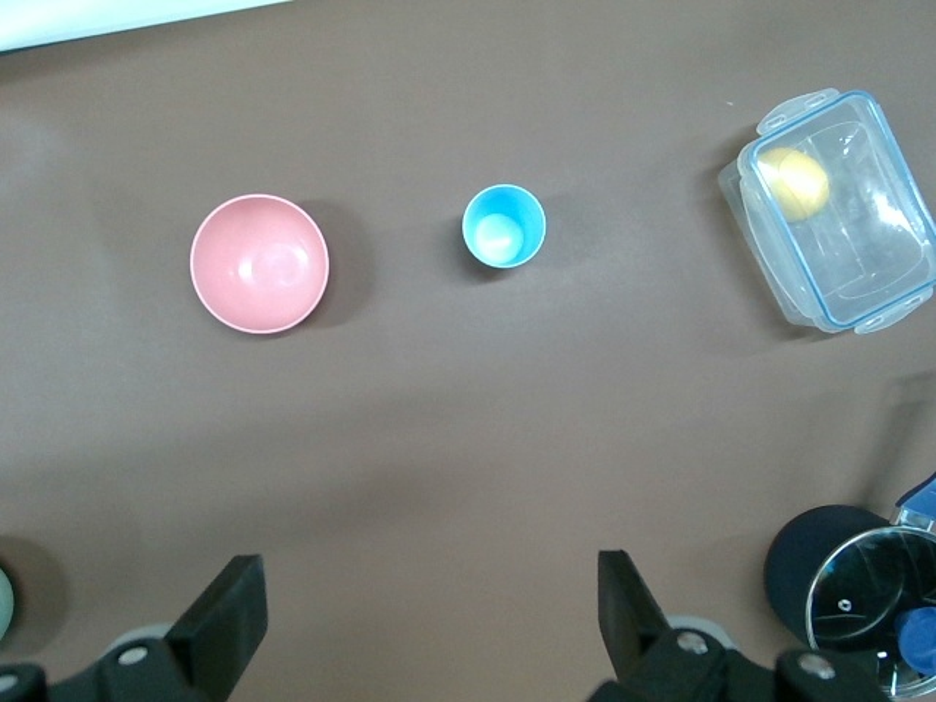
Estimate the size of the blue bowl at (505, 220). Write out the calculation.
Real span ≈ 8.4 cm
Edges: (503, 185), (503, 268)
Span in pixels = 268 − 185 = 83 px
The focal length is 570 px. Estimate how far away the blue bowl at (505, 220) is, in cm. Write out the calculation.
Depth = focal length × real span ÷ span in pixels = 570 × 8.4 ÷ 83 = 57.7 cm
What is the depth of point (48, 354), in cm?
59.8
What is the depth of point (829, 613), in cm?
55.0
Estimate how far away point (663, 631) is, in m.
0.112
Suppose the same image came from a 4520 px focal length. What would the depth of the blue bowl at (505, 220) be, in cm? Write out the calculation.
Depth = focal length × real span ÷ span in pixels = 4520 × 8.4 ÷ 83 = 457.4 cm
